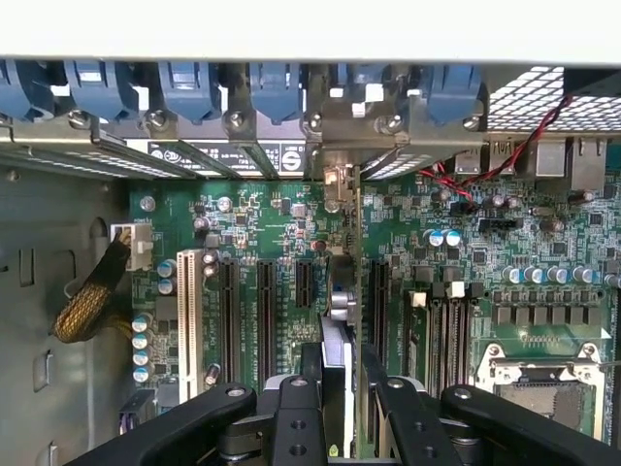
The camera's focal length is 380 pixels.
viewer distance to the motherboard at 261,217 (cm) ... 20.8
